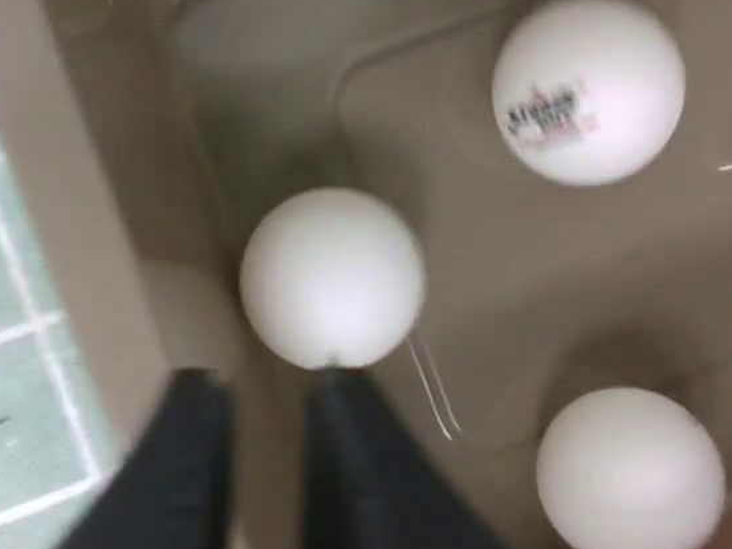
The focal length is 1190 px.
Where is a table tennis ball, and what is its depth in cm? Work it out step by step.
Location: (626, 466)
Edges: (568, 543), (692, 418)
Size in pixels = sqrt((692 - 568)^2 + (543 - 418)^2) = 176 px
Physical size: about 3.9 cm
Depth = focal length * physical size / size in pixels = 1190 * 3.9 / 176 = 26.4 cm
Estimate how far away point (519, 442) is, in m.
0.294
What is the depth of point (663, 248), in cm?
29.6
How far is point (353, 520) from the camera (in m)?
0.086
